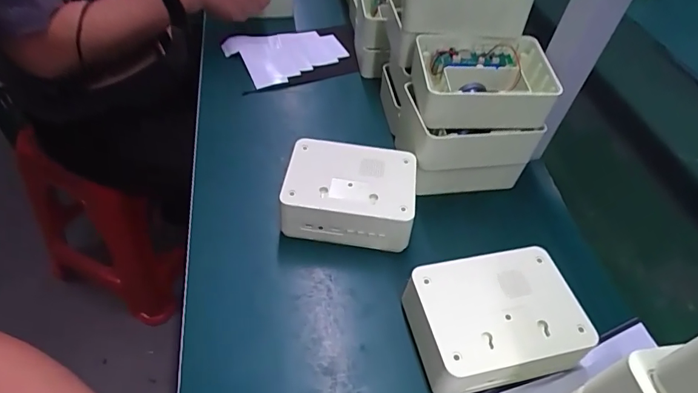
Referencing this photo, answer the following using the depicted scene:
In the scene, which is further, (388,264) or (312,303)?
(388,264)

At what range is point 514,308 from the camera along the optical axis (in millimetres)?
388

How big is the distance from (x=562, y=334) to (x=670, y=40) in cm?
97.6

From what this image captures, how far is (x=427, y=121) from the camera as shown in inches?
19.05

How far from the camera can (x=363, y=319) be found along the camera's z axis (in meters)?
0.432

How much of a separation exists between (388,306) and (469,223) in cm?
17.8

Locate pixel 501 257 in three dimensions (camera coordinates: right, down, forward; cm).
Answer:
(14.5, 5.8, 42.1)

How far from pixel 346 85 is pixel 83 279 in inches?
35.36

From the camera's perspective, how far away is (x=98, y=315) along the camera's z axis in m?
1.138

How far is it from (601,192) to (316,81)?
47.1cm

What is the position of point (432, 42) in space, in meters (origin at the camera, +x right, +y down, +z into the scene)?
(0.098, -0.179, 0.519)

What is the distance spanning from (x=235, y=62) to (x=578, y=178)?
56.6cm

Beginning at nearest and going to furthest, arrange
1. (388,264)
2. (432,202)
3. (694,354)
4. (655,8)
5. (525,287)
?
(694,354) < (525,287) < (388,264) < (432,202) < (655,8)

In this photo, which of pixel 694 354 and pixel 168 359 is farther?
pixel 168 359

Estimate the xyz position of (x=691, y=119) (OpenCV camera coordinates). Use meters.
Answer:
(0.513, -0.116, 0.667)

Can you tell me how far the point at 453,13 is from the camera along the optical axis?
49.4cm

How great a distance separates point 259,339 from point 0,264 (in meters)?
1.060

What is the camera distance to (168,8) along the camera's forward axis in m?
0.652

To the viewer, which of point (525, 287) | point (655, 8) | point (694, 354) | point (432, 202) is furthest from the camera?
point (655, 8)

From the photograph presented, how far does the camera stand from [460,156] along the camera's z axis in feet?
1.620

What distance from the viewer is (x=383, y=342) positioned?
41.8 centimetres

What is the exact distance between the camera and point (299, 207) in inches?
17.63

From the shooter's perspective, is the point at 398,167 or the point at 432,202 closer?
the point at 398,167
